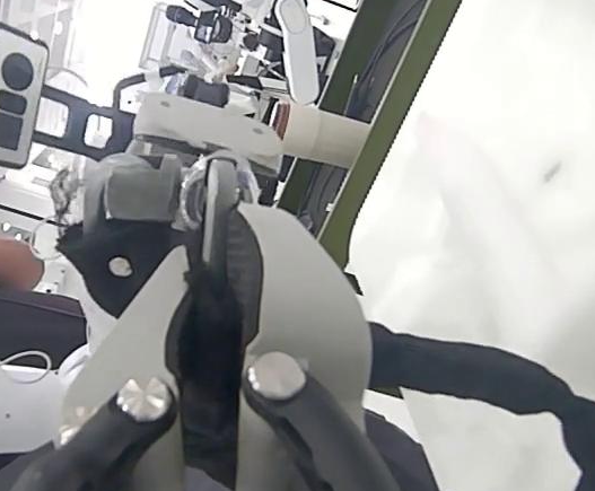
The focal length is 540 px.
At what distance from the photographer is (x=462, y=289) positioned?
0.415 m

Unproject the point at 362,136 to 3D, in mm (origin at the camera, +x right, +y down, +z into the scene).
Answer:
(97, -164, 841)

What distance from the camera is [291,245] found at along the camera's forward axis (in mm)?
114

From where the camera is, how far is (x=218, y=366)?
0.115 meters

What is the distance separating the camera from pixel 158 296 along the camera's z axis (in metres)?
0.111

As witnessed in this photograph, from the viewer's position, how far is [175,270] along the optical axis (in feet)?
0.390

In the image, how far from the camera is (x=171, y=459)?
8.7 centimetres

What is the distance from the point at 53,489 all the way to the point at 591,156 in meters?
0.321

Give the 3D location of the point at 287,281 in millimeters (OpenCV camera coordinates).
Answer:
(-2, 7, 107)

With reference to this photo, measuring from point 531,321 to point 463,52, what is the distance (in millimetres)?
313

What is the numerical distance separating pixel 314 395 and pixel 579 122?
0.308 metres

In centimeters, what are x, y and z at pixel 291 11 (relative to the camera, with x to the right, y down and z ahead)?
(-2.4, -102.0, 239.2)

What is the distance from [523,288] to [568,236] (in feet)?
0.115

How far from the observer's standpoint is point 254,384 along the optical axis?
0.286 feet

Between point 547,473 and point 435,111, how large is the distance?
0.325 metres

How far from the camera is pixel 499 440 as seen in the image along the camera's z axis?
1.097ft

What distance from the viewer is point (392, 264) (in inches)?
21.17
